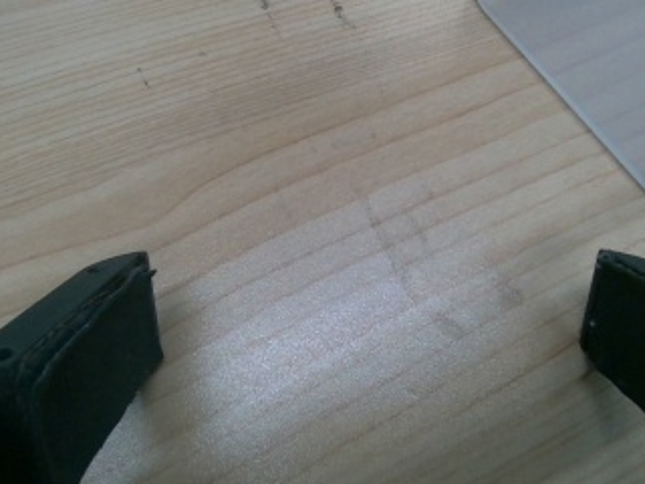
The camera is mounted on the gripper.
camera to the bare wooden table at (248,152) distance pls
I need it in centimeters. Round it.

~12 cm

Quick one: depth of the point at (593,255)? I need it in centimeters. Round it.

~10 cm

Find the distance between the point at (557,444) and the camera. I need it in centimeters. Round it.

~9 cm

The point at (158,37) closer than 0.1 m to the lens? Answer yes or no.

no

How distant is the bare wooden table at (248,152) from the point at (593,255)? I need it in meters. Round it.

~0.09 m

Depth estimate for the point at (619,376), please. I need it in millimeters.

~79 mm

